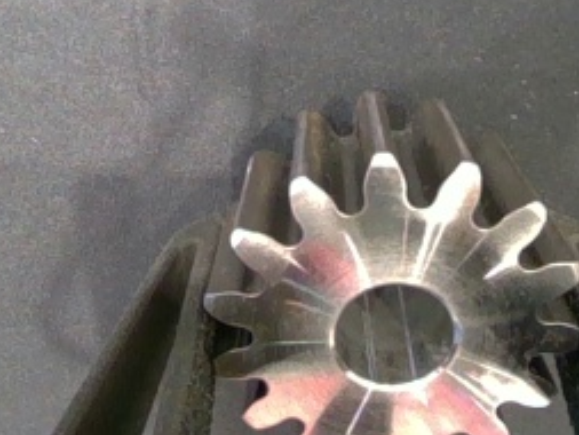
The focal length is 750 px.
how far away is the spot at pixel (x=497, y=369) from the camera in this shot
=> It's 100 mm away.
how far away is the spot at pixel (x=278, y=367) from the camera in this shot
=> It's 102 mm away.
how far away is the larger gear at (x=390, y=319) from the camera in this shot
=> It's 103 mm away.
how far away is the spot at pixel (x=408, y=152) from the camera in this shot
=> It's 108 mm away.
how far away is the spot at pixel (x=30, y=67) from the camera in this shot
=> It's 128 mm away.
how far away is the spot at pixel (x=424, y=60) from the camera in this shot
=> It's 123 mm away.
